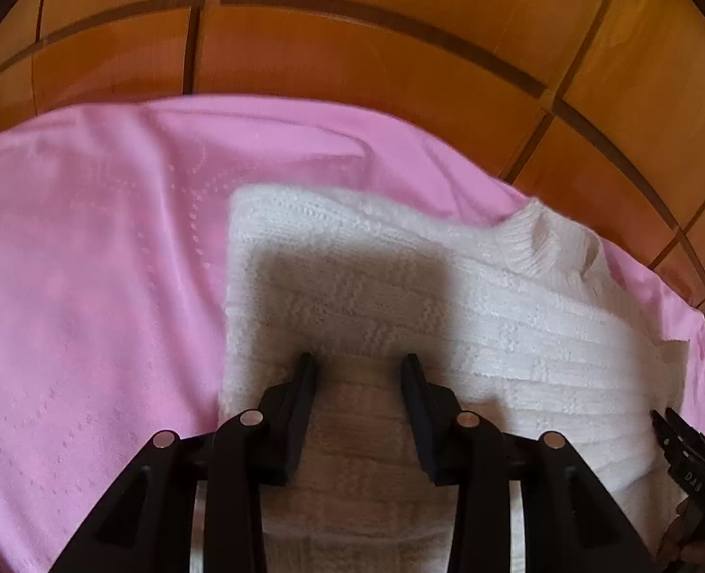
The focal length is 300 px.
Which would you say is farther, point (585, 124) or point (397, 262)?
point (585, 124)

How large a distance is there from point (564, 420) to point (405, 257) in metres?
0.135

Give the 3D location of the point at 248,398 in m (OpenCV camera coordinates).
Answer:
(-0.038, 0.041, 0.099)

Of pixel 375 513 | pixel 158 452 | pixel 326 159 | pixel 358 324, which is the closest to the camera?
pixel 158 452

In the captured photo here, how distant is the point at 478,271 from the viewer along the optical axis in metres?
0.152

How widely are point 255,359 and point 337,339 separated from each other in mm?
34

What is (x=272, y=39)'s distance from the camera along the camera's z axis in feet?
0.611

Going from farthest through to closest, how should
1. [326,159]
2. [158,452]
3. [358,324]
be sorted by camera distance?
[326,159] → [358,324] → [158,452]

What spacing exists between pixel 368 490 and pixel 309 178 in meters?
0.177

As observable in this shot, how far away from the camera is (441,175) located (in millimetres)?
222

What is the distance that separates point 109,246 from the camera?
120 mm

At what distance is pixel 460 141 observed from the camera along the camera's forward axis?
0.825 feet

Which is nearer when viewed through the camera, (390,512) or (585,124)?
(390,512)

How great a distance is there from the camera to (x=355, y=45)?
0.638 ft

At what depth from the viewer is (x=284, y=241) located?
0.420ft

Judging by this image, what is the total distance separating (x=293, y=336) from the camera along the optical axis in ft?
0.382

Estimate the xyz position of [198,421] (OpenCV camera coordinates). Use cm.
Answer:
(-6.2, 5.4, 10.0)

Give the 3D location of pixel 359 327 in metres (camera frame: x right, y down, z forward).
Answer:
(0.003, 0.017, 0.126)

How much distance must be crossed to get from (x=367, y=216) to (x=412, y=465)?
0.115 meters

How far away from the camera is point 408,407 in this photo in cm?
10.6

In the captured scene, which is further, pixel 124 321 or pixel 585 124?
pixel 585 124

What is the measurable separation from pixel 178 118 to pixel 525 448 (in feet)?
1.005
